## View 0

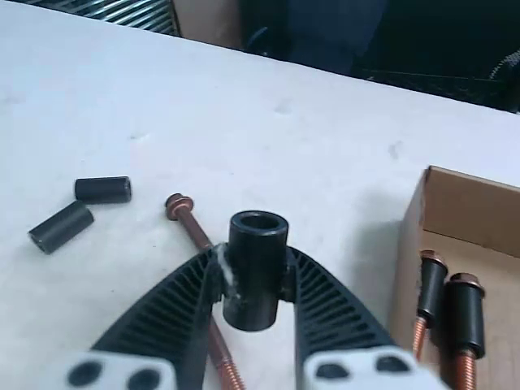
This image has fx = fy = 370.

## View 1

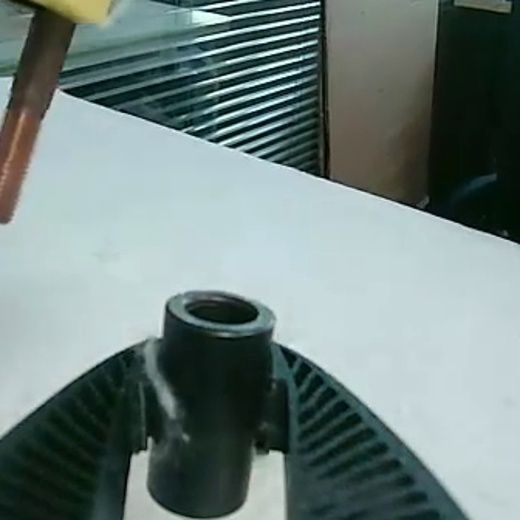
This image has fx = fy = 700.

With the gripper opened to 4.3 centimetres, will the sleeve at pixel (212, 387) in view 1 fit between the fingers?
yes
